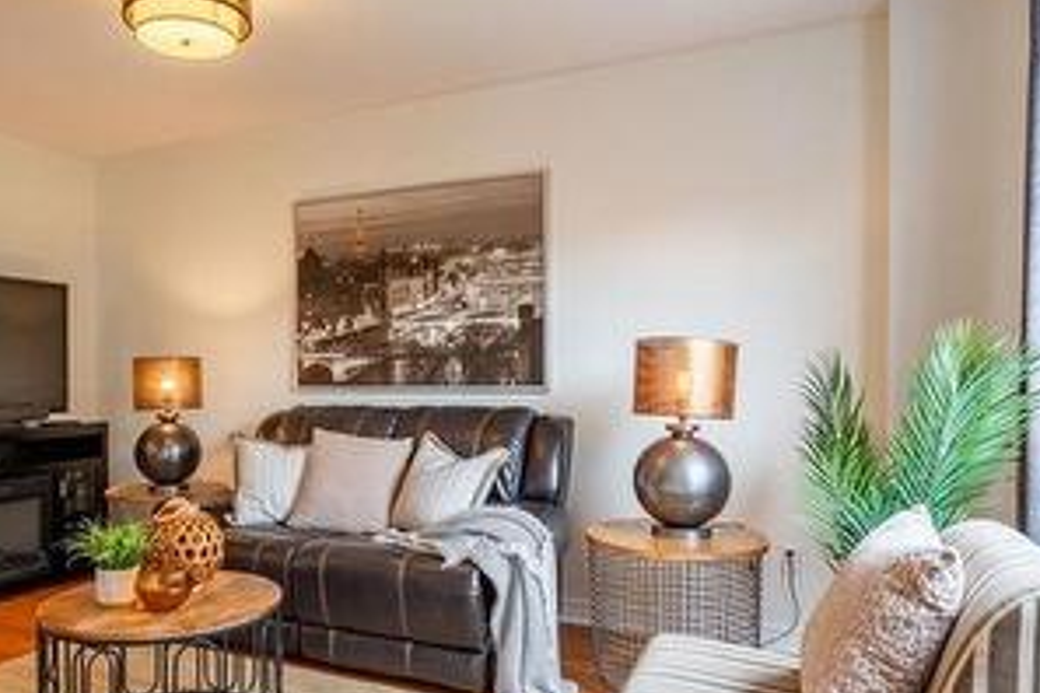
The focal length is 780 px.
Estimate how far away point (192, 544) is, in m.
2.178
